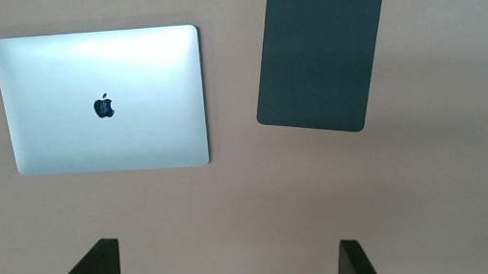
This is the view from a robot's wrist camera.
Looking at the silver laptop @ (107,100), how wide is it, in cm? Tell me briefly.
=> The silver laptop @ (107,100) is roughly 21.3 cm across.
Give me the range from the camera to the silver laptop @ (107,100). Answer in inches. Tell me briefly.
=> The depth of the silver laptop @ (107,100) is 22.0 in.
